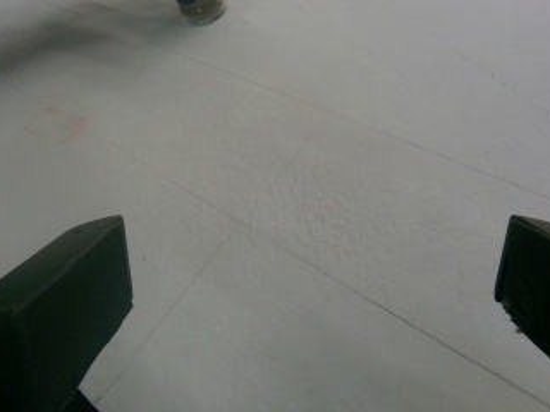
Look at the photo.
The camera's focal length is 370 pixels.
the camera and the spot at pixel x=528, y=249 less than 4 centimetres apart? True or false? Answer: false
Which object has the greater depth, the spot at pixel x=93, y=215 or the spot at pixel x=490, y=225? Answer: the spot at pixel x=93, y=215
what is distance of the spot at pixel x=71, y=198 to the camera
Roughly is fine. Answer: about 23 centimetres
